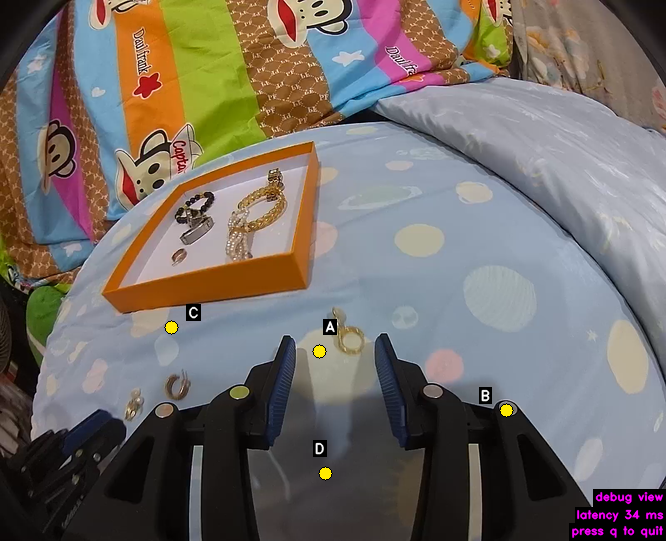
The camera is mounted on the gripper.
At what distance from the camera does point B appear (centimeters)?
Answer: 6.2
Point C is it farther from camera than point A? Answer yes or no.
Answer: yes
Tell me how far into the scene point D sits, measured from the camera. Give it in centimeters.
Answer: 9.4
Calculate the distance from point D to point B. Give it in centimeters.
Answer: 8.2
